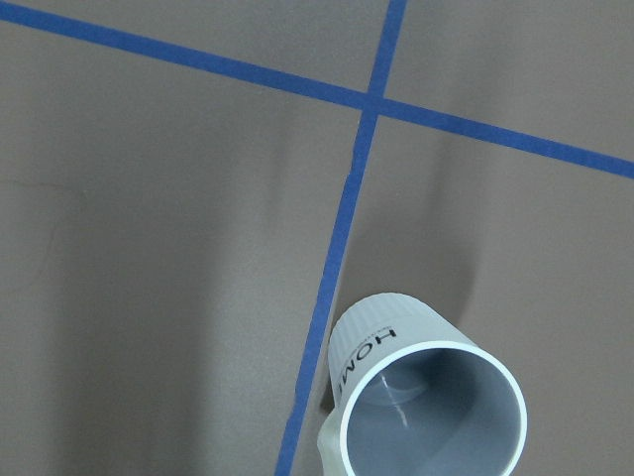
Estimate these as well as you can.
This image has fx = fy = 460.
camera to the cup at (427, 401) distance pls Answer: Approximately 10.9 inches.
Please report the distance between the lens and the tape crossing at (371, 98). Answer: It's roughly 10.7 inches from the lens.
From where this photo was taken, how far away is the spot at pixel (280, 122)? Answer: About 10.6 inches.
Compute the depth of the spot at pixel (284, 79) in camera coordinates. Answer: I'd estimate 10.5 inches.
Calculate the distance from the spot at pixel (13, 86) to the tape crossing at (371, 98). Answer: My estimate is 8.0 inches.
